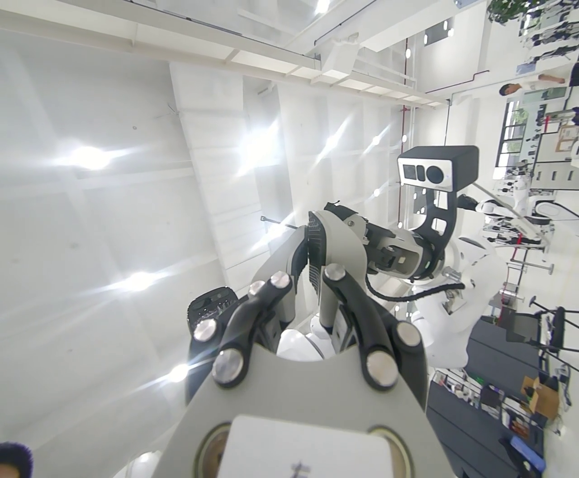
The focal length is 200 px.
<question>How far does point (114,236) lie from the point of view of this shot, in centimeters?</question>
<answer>Estimated at 220.6 cm.</answer>
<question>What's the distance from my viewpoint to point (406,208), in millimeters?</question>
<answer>The camera is 6858 mm from point (406,208).</answer>
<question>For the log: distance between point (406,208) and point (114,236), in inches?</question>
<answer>Estimated: 285.0 in.</answer>
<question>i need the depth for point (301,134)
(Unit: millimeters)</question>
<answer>3546 mm.</answer>
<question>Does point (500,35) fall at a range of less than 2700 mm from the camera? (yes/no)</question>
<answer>No</answer>
